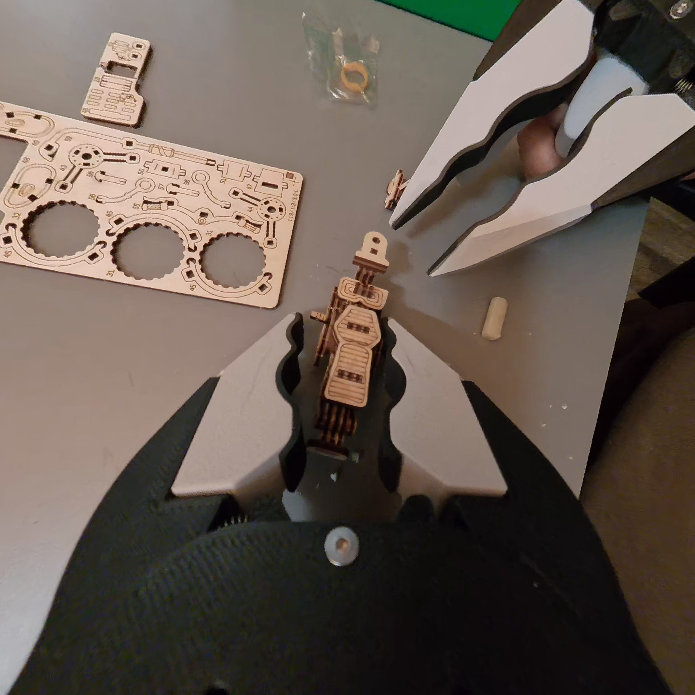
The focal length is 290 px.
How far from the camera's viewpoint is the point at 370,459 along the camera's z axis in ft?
0.477

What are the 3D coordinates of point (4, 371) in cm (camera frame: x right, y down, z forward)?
(-15.0, 1.1, 12.7)

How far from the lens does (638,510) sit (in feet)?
0.493

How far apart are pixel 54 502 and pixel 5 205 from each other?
143 mm

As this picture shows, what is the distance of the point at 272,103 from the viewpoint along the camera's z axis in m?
0.192

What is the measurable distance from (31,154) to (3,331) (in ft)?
0.314

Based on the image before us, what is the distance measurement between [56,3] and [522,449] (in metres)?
0.346

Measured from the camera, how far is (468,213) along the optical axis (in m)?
0.197

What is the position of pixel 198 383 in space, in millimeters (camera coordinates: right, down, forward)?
(-72, 17, 140)

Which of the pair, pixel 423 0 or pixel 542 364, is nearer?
pixel 542 364

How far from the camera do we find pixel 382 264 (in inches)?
5.17

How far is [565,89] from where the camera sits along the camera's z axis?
11.7 cm

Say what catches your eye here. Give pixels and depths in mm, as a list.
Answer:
- grey table (112,376): 135 mm
- short cream cylinder (494,319): 170 mm

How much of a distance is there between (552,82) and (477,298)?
99mm

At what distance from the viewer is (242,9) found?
20.8cm

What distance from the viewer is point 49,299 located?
13.8cm

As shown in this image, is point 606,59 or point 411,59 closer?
point 606,59

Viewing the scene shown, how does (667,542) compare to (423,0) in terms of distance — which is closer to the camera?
(667,542)
